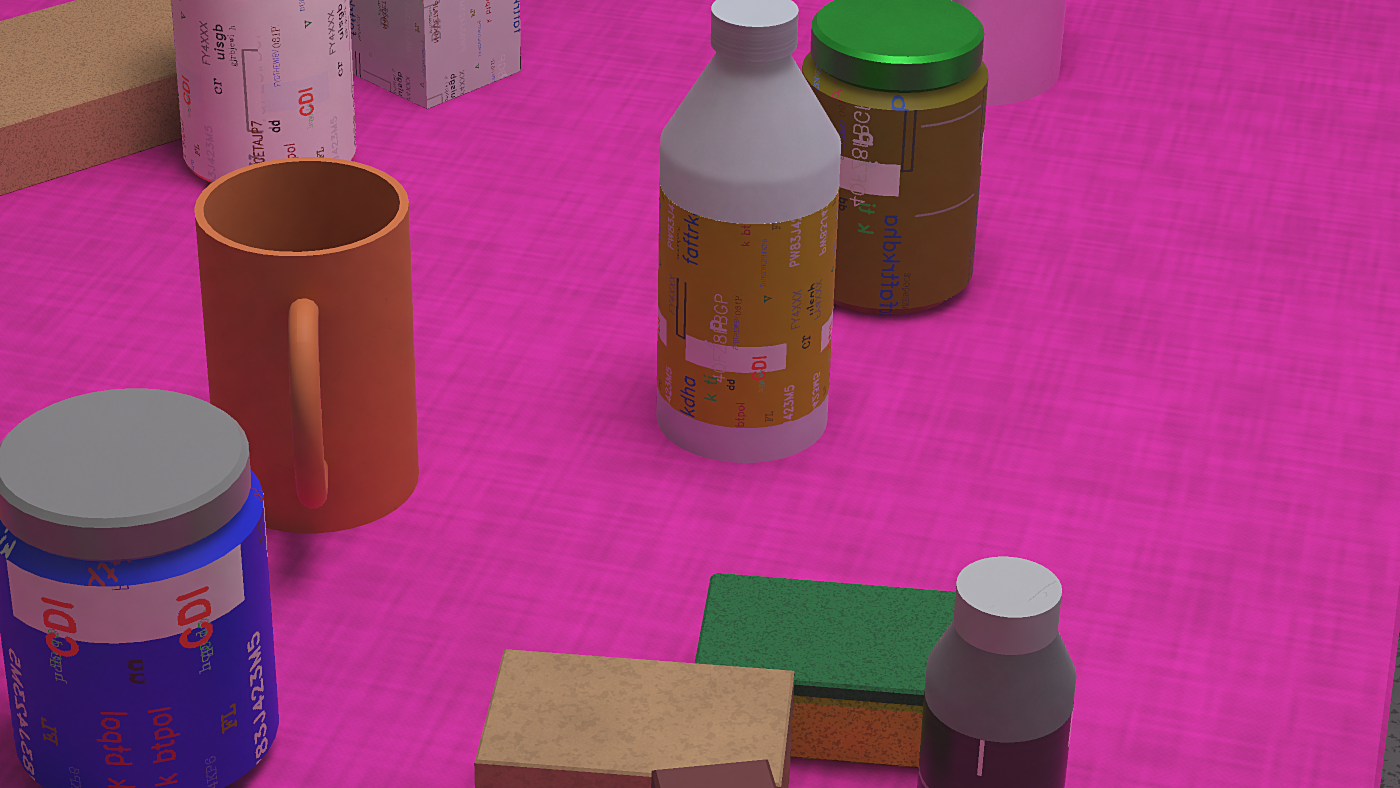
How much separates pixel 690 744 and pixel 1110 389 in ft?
1.05

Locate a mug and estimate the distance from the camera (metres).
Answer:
[313,335], 0.941 metres

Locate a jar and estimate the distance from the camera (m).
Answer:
(902, 146), 1.099 m

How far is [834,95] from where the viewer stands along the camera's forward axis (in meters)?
1.10

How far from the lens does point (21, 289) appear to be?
1148mm

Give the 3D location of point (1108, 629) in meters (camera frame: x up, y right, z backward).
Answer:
(-0.079, 0.137, -0.966)

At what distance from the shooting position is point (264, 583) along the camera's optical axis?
0.87 meters

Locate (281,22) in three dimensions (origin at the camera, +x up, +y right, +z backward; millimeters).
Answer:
(152, -171, -1178)

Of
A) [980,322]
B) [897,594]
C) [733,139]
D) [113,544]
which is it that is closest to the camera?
[113,544]

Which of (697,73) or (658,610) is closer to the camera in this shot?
(658,610)

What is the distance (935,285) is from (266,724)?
366 millimetres

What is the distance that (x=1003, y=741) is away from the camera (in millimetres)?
821

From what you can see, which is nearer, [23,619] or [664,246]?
[23,619]

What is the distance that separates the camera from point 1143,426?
1077 mm

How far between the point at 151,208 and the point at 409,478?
0.25 meters

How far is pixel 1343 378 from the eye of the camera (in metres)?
1.11

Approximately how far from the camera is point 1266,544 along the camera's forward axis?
1011 mm

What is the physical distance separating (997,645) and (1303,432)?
30.3 centimetres

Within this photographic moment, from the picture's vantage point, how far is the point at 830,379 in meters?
1.10
